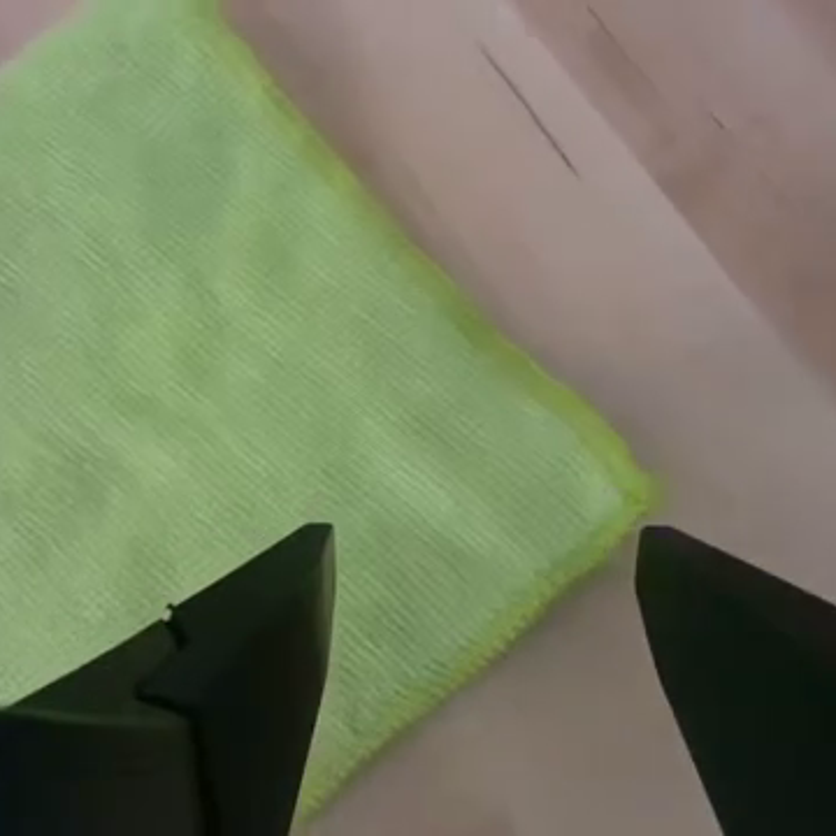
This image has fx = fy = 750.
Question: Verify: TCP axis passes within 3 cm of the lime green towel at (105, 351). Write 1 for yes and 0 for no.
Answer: 0

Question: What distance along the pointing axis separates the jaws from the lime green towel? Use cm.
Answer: 5.1 cm

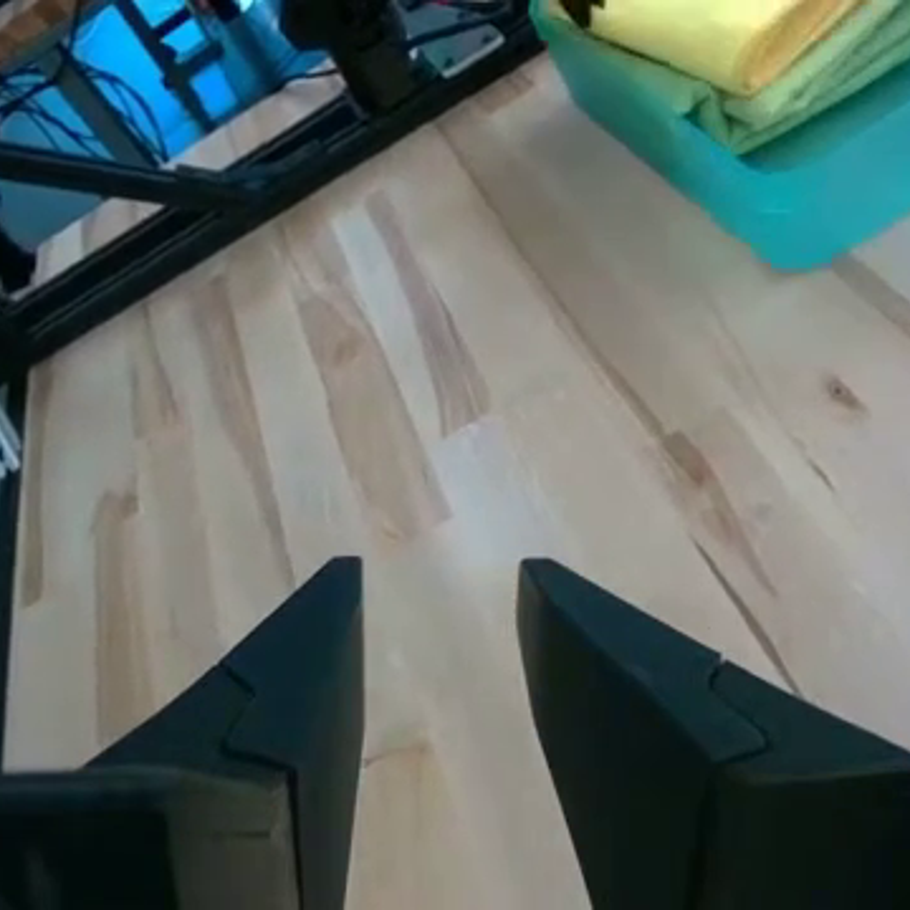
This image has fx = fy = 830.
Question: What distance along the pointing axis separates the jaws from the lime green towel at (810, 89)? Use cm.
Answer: 33.6 cm

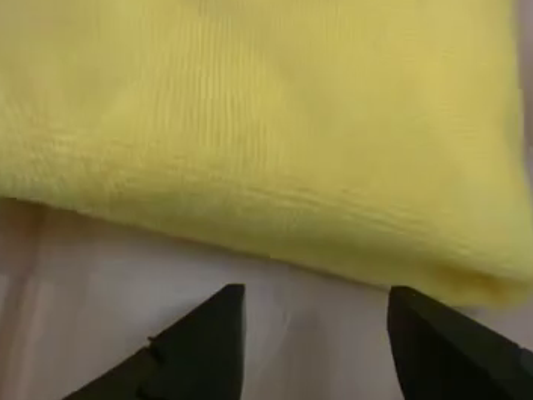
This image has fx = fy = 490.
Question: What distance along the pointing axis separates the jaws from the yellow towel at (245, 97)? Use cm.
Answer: 1.9 cm

